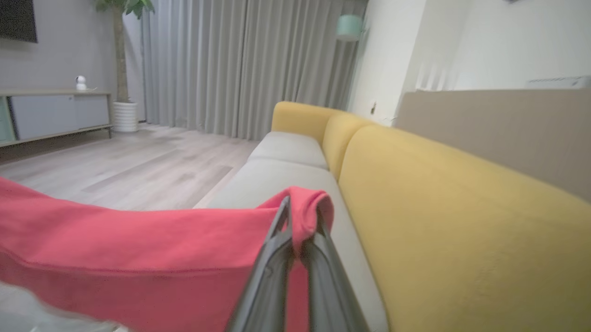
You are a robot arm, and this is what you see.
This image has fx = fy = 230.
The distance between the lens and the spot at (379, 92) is 1.96 metres.
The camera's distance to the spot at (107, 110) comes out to 2.43 metres.
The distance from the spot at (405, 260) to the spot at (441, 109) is 0.83 metres.
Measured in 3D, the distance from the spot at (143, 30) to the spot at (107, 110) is 1.53 metres.
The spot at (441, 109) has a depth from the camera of 1.05 metres.
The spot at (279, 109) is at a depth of 2.62 metres.
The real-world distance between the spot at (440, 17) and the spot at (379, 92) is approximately 0.66 metres.
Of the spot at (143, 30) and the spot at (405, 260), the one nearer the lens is the spot at (405, 260).
